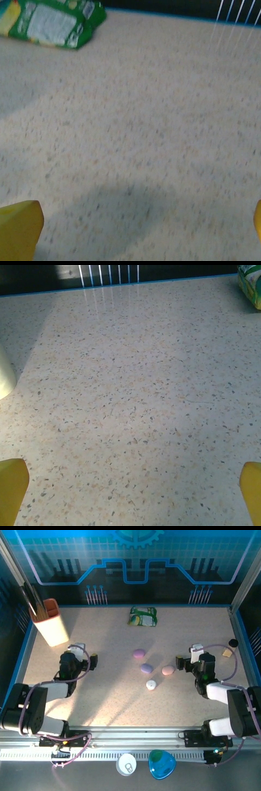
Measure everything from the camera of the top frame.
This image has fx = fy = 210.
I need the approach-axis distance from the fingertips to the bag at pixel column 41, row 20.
28.4 cm
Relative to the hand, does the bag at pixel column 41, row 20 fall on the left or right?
left
